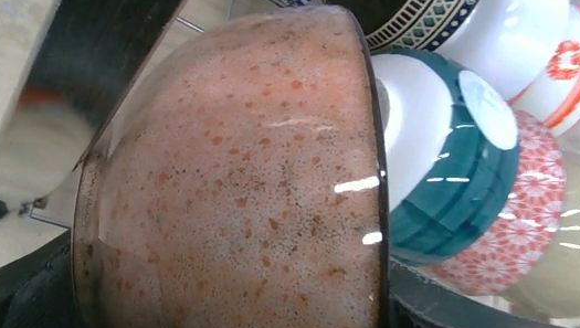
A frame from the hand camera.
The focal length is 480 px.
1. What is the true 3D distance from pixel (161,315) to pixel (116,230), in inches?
Around 0.8 inches.
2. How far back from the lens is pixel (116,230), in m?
Somewhere near 0.095 metres.
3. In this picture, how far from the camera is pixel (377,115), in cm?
9.1 centimetres from the camera.
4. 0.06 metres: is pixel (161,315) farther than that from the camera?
yes
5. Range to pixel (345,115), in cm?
8.9 centimetres, roughly.
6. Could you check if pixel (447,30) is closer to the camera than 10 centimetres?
no
